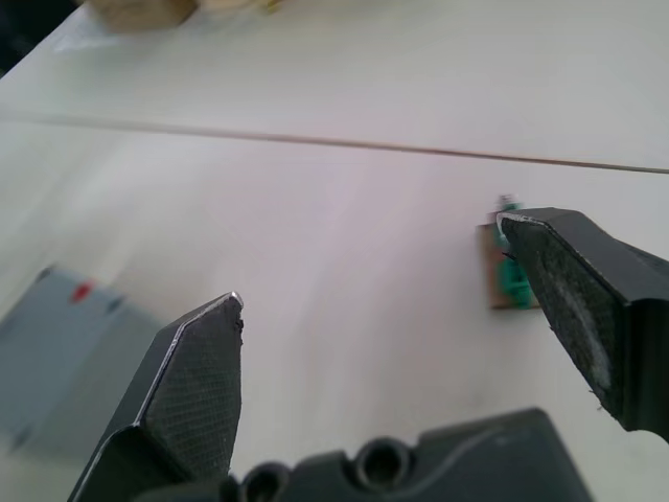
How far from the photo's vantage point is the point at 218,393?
0.275 ft

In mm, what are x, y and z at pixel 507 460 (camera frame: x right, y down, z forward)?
(19, 23, 44)

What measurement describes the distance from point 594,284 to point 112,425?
0.079 m

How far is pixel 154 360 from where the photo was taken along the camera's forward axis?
73 millimetres

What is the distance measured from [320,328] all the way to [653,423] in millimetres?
124

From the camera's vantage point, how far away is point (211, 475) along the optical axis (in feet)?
0.235

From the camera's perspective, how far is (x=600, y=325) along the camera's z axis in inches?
2.57

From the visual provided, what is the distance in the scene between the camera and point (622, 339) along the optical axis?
6.1 cm

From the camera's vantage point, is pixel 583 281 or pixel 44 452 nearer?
pixel 583 281

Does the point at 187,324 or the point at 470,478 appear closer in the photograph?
the point at 470,478

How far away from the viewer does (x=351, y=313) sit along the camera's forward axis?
17.6 cm

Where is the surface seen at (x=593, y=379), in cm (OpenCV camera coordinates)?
(4.5, 2.3, 7.1)

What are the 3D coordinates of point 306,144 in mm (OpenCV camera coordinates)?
(-16, -59, 240)

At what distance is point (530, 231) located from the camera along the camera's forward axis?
0.283ft

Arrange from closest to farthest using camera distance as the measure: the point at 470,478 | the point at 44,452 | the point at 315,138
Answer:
the point at 470,478
the point at 44,452
the point at 315,138

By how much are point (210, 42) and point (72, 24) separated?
0.586 ft

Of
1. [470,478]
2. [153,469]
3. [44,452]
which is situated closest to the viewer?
[470,478]

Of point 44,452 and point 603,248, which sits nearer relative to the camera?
point 603,248

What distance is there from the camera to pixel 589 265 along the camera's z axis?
0.066m

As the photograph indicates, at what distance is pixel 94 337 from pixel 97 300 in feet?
0.064

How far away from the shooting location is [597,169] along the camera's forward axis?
0.652 feet

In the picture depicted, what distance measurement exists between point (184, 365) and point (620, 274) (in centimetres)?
7.5

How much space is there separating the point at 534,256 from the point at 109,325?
0.529ft
